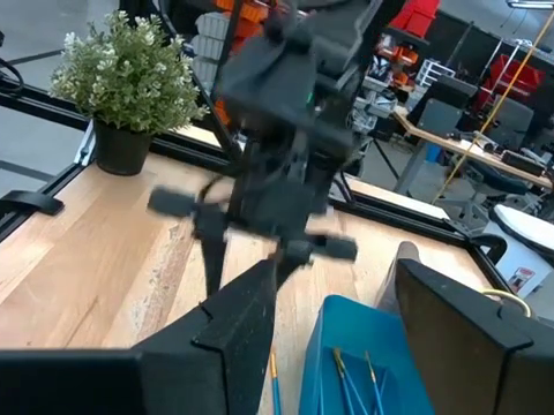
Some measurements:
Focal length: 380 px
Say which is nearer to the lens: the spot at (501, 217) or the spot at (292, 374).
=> Going with the spot at (292, 374).
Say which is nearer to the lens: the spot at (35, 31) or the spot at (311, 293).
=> Going with the spot at (311, 293).
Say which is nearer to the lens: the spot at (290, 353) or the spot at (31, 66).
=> Going with the spot at (290, 353).
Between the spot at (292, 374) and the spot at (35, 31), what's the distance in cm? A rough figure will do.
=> 420 cm
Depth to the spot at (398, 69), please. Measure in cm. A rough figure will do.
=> It's about 212 cm away.
